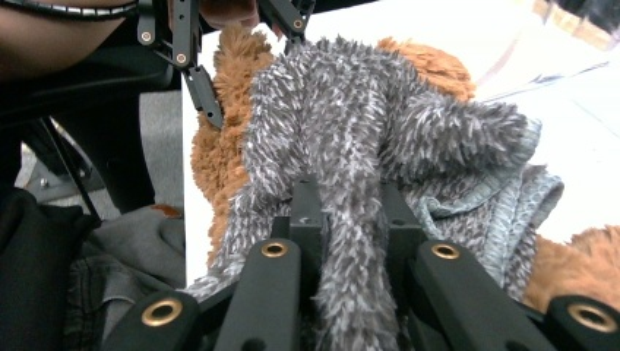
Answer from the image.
Judging by depth only, is the spot at x=114, y=302 nearer to the viewer than the spot at x=519, y=34? (yes/no)
Answer:
yes
How far is the spot at x=560, y=48 from where the picture was taken?
Answer:
~39.5 cm
In terms of distance to the camera, which is greater: the spot at x=401, y=262 or the spot at x=28, y=253?
Answer:
the spot at x=28, y=253
Give me the depth of the spot at x=97, y=322.
Answer:
~26.1 cm
Could you estimate how far the spot at x=81, y=326 is from the camera?
Answer:
~25.4 cm
Find the distance between the spot at x=114, y=302 and the spot at x=28, y=253.
Answer:
~7.5 cm
